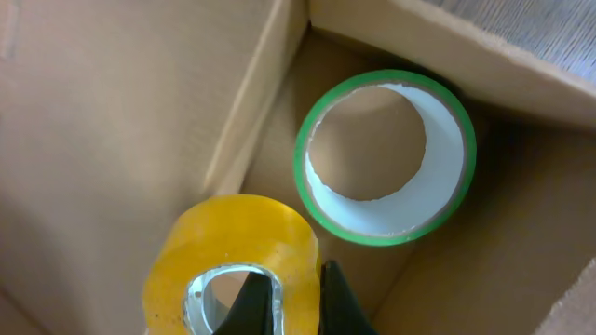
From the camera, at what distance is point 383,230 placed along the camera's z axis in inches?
6.68

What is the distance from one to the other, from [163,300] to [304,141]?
9.2 cm

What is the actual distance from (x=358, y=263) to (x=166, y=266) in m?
0.163

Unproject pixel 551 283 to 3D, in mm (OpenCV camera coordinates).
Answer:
(93, 43, 110)

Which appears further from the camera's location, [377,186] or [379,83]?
[377,186]

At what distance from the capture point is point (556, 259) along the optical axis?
0.112 metres

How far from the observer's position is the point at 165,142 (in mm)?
101

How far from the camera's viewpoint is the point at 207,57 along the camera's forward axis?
0.092 meters

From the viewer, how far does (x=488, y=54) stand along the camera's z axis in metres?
0.091

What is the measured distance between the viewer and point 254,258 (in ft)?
0.258

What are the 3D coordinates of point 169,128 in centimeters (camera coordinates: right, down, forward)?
(-4.3, -1.3, 10.0)

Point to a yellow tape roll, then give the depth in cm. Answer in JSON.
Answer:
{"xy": [224, 256], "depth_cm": 7.9}

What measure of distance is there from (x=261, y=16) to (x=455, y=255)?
158 mm

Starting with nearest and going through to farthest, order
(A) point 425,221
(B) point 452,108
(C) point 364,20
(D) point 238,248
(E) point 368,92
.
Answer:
1. (D) point 238,248
2. (C) point 364,20
3. (B) point 452,108
4. (A) point 425,221
5. (E) point 368,92

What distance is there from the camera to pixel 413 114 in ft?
0.627

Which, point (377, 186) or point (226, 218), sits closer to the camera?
point (226, 218)

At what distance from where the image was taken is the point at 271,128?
198 millimetres

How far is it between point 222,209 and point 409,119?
0.480ft
